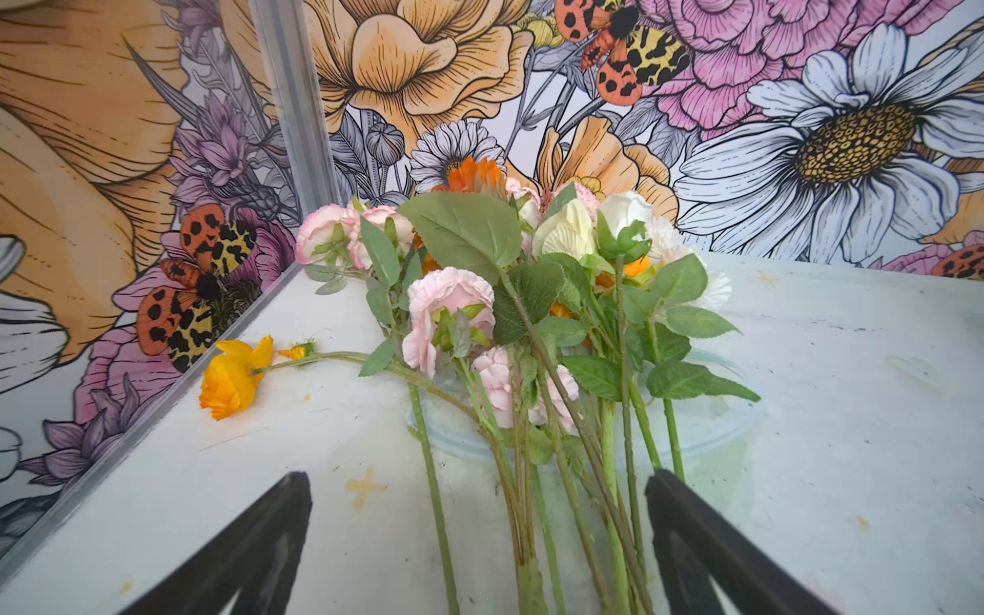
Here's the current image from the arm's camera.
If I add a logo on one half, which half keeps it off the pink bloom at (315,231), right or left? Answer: Right.
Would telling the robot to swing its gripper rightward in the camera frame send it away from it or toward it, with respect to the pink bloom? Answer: Away from it.
